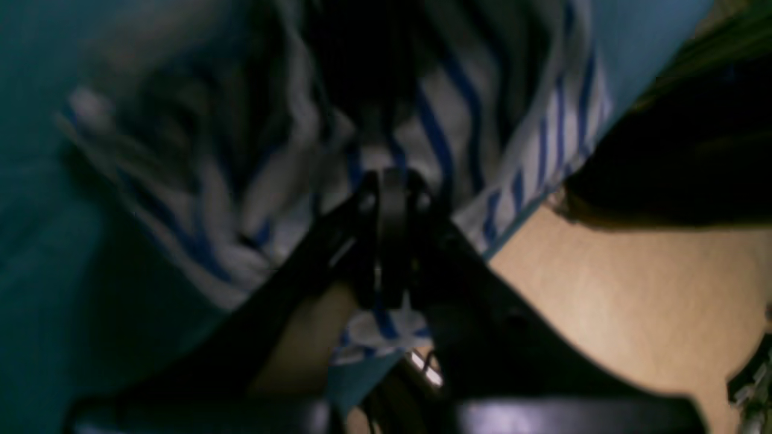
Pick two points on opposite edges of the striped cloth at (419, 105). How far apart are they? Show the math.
Actual size ~ 27.8 cm
Edge pixels: (106, 176), (601, 65)
Size in the image = sqrt((601 - 106)**2 + (176 - 65)**2) = 507 px
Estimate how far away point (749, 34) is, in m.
0.546
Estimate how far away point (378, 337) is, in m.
0.160
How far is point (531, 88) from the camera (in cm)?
18.7
